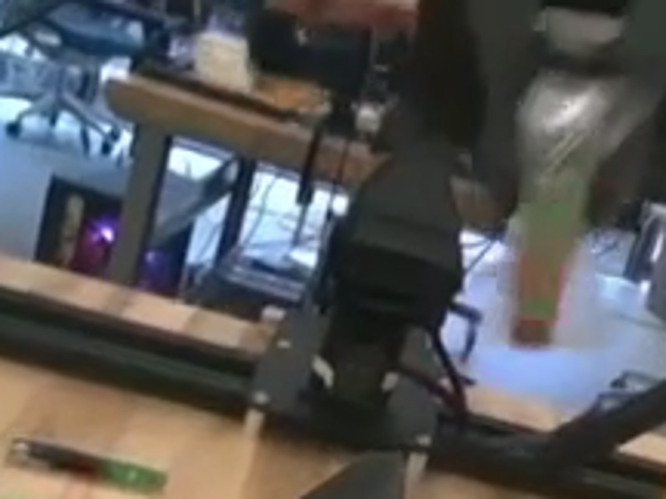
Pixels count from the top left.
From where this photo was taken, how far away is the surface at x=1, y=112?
16 feet.
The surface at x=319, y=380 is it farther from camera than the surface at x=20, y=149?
No.
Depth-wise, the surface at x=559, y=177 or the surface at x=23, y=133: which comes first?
The surface at x=559, y=177.
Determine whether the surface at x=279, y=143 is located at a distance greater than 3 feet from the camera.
Yes.
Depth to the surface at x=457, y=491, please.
2 feet.
